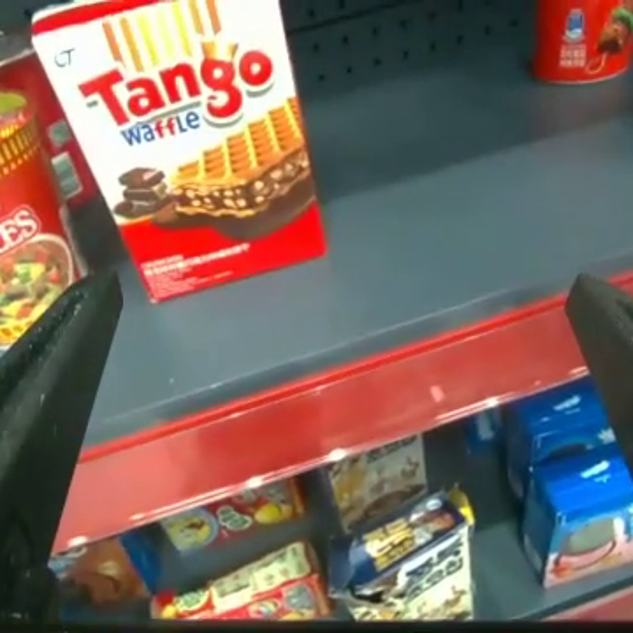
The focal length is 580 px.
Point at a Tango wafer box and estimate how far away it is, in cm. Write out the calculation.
Location: (167, 69)
Edges: (86, 158), (300, 112)
Apparent span = sqrt((300 - 86)^2 + (158 - 112)^2) = 219 px
Real span ≈ 9.7 cm
Distance = focal length * real span / apparent span = 580 * 9.7 / 219 = 25.7 cm
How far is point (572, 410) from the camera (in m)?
0.55
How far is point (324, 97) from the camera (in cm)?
47.6
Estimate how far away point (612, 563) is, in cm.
56.3
